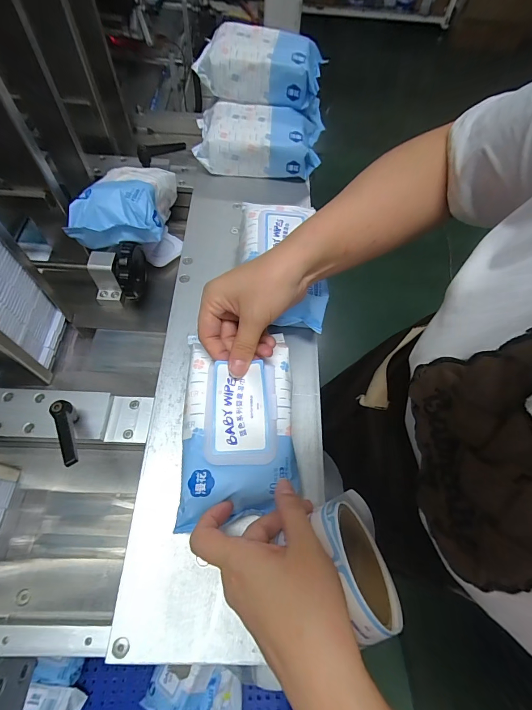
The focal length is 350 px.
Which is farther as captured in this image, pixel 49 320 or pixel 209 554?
pixel 49 320

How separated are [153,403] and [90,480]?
105 millimetres

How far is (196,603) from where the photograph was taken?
29.4 centimetres

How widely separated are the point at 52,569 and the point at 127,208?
0.386 meters

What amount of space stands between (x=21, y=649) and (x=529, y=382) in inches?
16.62

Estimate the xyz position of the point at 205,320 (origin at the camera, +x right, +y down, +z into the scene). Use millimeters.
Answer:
(-53, -30, 303)

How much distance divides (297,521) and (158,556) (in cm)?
14.9

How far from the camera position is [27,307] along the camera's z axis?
1.249 ft

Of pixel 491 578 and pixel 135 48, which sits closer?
pixel 491 578

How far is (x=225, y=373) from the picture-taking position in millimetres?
306

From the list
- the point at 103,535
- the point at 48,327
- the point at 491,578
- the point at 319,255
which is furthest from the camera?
the point at 48,327

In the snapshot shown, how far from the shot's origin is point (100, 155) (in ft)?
1.777

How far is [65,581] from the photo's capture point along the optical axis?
336 millimetres

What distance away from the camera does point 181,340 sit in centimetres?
41.0

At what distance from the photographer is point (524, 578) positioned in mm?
178

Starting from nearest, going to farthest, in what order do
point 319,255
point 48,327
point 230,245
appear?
1. point 319,255
2. point 48,327
3. point 230,245

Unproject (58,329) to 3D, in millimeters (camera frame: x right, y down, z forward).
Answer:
(-261, -33, 439)

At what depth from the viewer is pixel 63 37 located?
43.7cm

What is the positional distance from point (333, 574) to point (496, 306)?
7.62 inches

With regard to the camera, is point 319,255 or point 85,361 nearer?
point 319,255

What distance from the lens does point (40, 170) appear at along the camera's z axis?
1.270 ft

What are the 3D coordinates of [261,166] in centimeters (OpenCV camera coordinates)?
(-0.7, -28.6, 52.4)

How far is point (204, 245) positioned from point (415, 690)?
52.10 inches
